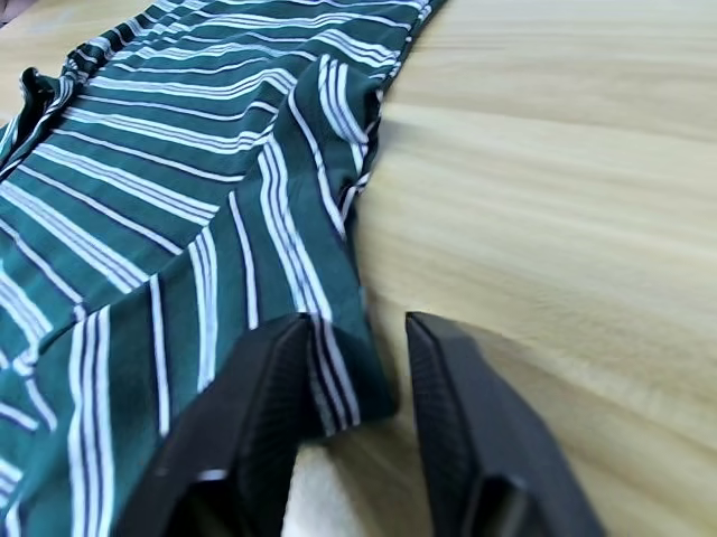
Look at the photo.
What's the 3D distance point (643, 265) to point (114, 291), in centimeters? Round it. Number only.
20
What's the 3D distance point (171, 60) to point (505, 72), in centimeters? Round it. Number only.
24
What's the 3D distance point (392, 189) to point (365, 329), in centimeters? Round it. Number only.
7
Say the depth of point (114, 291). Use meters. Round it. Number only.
0.15
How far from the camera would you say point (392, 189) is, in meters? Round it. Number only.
0.14
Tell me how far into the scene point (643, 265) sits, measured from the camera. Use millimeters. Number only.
98
